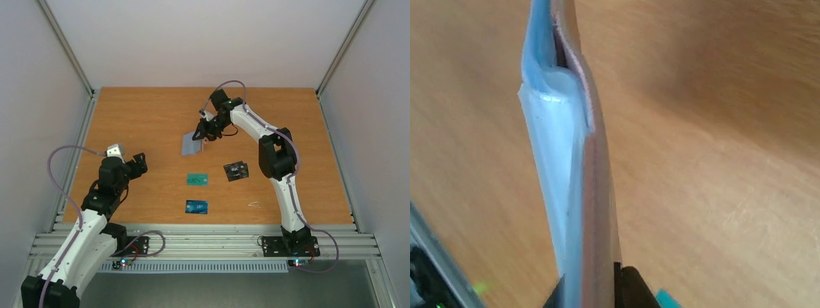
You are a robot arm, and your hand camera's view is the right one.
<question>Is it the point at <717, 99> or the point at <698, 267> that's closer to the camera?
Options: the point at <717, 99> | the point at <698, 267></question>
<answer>the point at <717, 99></answer>
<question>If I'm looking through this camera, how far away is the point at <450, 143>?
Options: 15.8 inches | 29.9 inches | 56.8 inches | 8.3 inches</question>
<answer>15.8 inches</answer>
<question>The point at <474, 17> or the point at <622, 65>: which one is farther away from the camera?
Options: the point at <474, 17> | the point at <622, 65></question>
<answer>the point at <474, 17></answer>
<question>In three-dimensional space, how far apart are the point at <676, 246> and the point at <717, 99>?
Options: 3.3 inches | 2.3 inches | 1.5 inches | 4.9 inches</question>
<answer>3.3 inches</answer>
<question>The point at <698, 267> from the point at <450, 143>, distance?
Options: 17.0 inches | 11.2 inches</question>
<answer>11.2 inches</answer>
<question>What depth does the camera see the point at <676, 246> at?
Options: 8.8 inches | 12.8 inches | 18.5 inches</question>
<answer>8.8 inches</answer>
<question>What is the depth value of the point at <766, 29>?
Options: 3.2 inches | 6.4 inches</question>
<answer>6.4 inches</answer>
